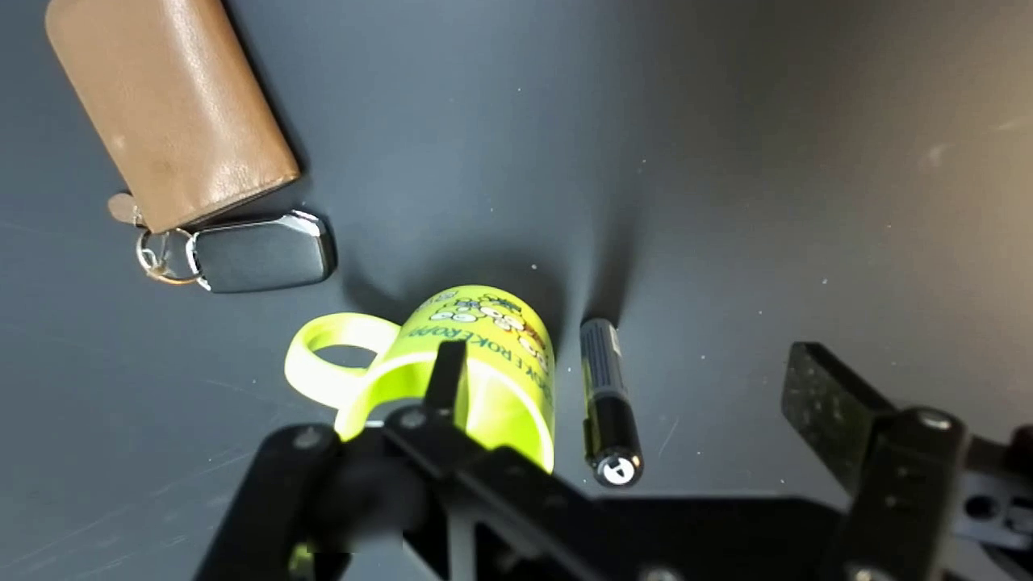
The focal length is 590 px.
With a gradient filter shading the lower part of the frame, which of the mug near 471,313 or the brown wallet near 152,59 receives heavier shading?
the mug

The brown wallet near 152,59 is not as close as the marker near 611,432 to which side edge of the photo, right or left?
right

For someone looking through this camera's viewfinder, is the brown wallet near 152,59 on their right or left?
left

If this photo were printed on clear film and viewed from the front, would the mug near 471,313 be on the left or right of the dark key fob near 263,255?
right

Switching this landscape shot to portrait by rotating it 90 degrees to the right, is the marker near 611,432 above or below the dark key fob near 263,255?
below

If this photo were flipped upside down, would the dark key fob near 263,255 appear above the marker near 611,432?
no

